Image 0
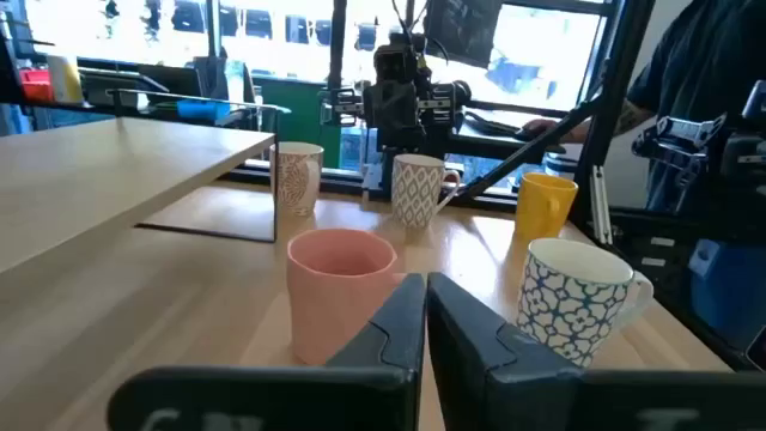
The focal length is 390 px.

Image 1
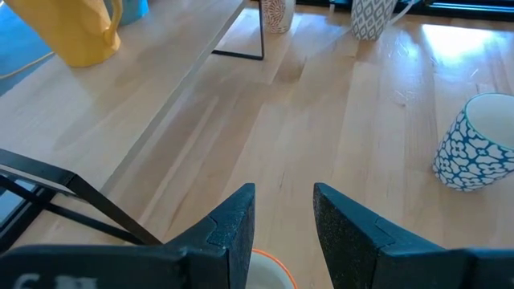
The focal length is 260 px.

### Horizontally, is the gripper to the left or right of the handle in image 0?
Left

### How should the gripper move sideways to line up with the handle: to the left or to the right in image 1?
Left

